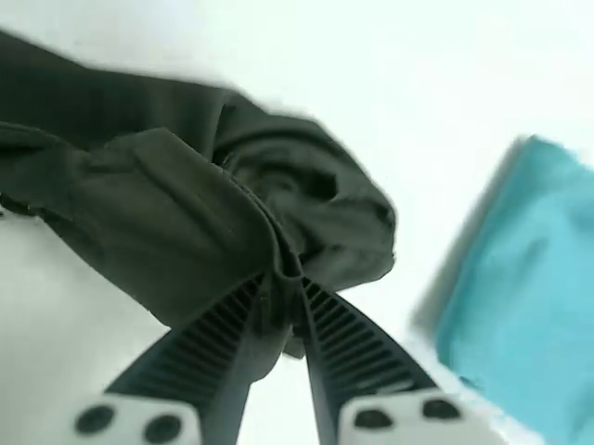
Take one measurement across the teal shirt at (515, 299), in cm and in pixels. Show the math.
Actual size ~ 14.0 cm
Endpoints: (515, 160), (515, 416)
Size in pixels = 416 - 160 = 256 px
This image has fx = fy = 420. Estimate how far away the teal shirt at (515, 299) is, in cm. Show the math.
Distance from the camera = focal length * actual size / size in pixels = 420 * 14.0 / 256 = 23.0 cm
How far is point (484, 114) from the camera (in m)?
0.242
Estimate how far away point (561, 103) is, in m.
0.246
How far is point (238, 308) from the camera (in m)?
0.112
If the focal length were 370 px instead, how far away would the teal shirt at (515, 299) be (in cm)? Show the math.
Distance from the camera = focal length * actual size / size in pixels = 370 * 14.0 / 256 = 20.2 cm
